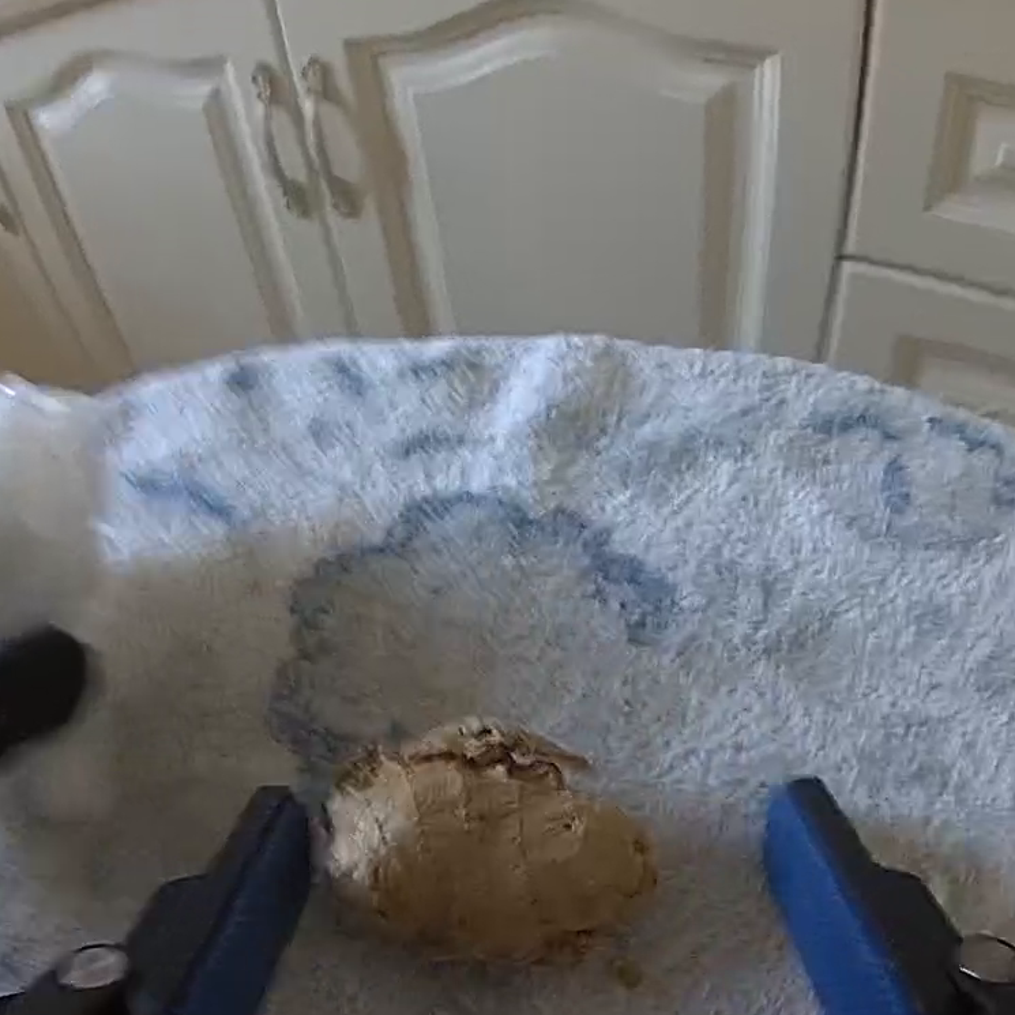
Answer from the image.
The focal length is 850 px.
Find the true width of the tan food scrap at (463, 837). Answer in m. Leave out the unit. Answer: 0.042
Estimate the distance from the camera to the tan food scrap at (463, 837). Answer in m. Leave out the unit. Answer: 0.102
